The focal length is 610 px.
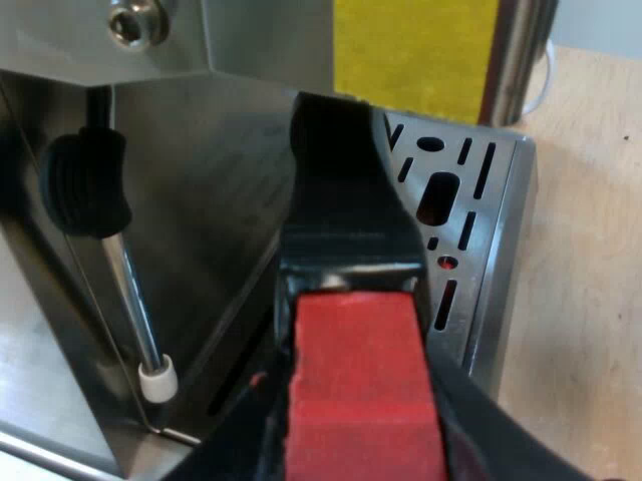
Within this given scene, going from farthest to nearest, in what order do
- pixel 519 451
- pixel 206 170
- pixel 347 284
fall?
pixel 206 170 > pixel 347 284 > pixel 519 451

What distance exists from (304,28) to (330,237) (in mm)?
35

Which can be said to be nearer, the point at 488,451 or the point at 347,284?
the point at 488,451

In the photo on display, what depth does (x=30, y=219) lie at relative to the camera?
6.43 inches

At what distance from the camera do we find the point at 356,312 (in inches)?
3.86

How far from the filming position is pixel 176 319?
0.789ft

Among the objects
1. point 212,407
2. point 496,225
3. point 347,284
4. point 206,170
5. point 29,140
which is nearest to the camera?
point 347,284

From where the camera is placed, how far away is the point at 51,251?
17.1cm

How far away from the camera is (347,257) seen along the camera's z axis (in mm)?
102

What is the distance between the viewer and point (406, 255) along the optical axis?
0.336 ft

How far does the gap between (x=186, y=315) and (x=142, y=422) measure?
0.146 feet

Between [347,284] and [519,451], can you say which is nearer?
[519,451]

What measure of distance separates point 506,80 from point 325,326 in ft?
0.154

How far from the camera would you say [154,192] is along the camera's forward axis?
202 mm

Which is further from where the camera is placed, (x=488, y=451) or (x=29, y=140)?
(x=29, y=140)

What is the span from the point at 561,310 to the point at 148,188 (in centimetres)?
27.9

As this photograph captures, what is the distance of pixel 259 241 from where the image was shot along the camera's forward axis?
31.2cm

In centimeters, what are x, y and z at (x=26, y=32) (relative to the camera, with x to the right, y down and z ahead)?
(-6.0, -4.5, 12.2)

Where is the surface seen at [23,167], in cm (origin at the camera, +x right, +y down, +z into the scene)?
(-7.7, -2.2, 15.5)

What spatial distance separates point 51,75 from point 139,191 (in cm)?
6.7

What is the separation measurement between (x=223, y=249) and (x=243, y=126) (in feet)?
0.178

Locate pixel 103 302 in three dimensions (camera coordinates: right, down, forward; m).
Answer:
(-0.071, 0.015, 0.194)

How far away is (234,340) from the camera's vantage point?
0.925ft
